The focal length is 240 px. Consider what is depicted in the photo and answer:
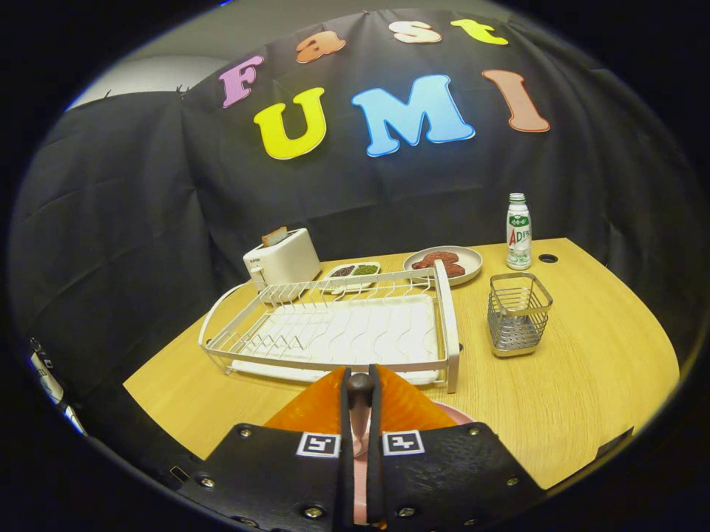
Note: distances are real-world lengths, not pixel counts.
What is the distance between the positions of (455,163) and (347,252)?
1.644 ft

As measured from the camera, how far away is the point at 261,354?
403mm

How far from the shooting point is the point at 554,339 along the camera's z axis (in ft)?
0.811

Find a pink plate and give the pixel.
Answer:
[453, 413]

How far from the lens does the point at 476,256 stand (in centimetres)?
57.0

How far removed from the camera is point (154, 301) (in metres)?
0.749

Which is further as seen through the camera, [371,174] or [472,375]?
[371,174]

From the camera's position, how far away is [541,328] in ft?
0.783

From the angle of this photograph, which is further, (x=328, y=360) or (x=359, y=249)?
(x=359, y=249)

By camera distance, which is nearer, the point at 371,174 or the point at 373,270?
the point at 373,270

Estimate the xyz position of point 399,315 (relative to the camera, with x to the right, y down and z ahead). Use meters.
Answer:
(0.080, 0.104, 0.430)

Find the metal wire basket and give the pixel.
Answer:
(518, 314)

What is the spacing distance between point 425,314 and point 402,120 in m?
0.646

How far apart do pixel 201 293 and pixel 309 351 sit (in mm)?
838

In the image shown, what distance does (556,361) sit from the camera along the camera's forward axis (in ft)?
0.679

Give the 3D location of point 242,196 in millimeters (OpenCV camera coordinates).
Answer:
(-460, -333, 885)

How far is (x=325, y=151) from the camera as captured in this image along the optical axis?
2.400 feet

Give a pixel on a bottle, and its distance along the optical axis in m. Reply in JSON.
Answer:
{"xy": [518, 231], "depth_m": 0.444}

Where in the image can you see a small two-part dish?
(353, 271)

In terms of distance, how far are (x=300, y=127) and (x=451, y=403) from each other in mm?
944

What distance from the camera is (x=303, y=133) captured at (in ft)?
2.363

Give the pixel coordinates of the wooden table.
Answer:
[583,383]

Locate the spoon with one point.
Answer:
[359, 383]
